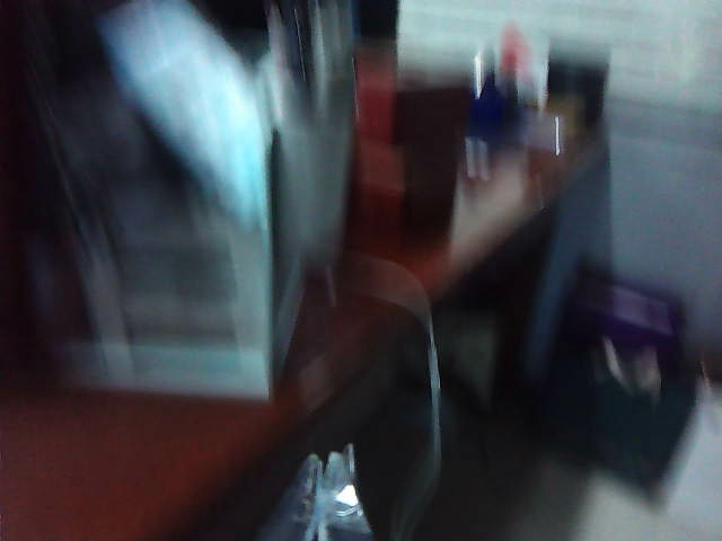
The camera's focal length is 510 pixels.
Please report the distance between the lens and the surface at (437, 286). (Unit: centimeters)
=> 51.7 cm
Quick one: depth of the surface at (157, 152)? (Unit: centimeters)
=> 30.1 cm
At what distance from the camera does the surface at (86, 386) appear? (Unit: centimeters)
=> 36.2 cm
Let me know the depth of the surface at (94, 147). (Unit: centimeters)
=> 30.3 cm
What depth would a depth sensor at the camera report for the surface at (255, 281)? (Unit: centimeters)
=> 33.8 cm
